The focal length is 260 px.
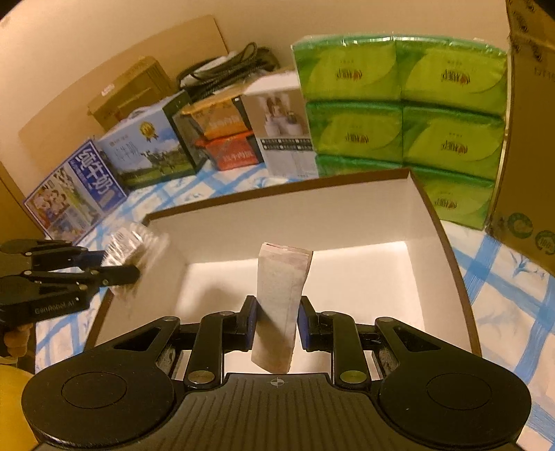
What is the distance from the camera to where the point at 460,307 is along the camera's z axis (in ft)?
0.472

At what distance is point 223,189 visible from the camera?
1.772ft

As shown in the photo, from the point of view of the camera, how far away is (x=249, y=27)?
103.5 cm

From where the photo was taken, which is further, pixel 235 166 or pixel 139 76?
pixel 139 76

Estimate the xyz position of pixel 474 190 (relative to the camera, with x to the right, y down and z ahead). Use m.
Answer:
(0.255, -0.064, 0.260)

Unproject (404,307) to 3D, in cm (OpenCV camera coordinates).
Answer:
(14.6, 7.6, 26.4)

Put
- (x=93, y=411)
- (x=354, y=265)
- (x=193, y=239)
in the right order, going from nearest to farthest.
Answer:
(x=93, y=411)
(x=354, y=265)
(x=193, y=239)

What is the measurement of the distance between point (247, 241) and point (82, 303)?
226 mm

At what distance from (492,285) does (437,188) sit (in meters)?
0.147

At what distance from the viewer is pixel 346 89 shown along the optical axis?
27.6cm

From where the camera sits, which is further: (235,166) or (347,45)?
(235,166)

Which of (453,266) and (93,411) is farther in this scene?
(453,266)

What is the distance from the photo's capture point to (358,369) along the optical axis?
2.39 inches

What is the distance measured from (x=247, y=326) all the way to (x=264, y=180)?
443mm

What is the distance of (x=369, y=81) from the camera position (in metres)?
0.252

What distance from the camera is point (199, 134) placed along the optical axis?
545mm

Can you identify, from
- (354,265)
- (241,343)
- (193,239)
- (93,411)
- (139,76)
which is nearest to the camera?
(93,411)

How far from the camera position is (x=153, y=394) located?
0.047 meters

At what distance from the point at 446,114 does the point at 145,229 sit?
0.352m

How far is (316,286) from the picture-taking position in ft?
1.046

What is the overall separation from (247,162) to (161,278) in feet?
1.110

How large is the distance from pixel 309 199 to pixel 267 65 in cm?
108.8

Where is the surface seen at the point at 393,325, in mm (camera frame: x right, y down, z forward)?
(42, 31, 84)
